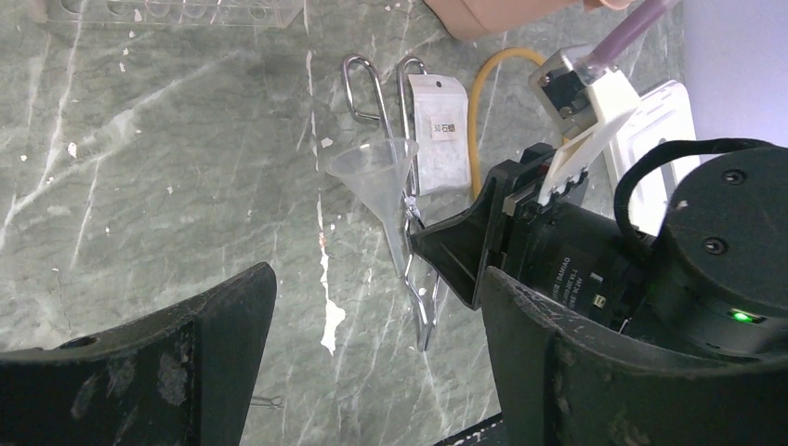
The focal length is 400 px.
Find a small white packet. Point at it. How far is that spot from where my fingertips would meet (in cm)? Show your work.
Where the fingertips would meet: at (376, 272), depth: about 14.9 cm
Small white packet: at (439, 90), depth: about 32.9 cm
Ahead = object depth - fingertip depth = 32.9 - 14.9 = 18.0 cm
Right of the fingertips: about 4.4 cm
Down from the fingertips: about -12.8 cm
Total distance = sqrt(ahead^2 + right^2 + down^2) = sqrt(18.0^2 + 4.4^2 + (-12.8)^2) = 22.5 cm
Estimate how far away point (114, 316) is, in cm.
21.9
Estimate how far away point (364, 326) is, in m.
0.304
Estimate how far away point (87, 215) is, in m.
0.212
